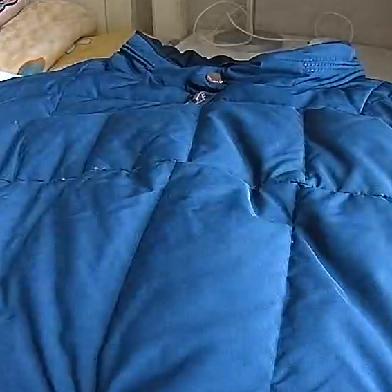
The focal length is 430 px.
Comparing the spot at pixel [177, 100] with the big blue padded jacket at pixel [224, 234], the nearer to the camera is the big blue padded jacket at pixel [224, 234].
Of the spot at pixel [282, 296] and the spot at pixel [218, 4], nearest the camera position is the spot at pixel [282, 296].
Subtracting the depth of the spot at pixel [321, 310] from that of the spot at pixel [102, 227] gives 3.0 centimetres.
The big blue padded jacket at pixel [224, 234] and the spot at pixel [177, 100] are 14.9 centimetres apart.
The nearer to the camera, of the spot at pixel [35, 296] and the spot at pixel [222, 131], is the spot at pixel [35, 296].
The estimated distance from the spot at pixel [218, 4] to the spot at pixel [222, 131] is 90.2 centimetres.
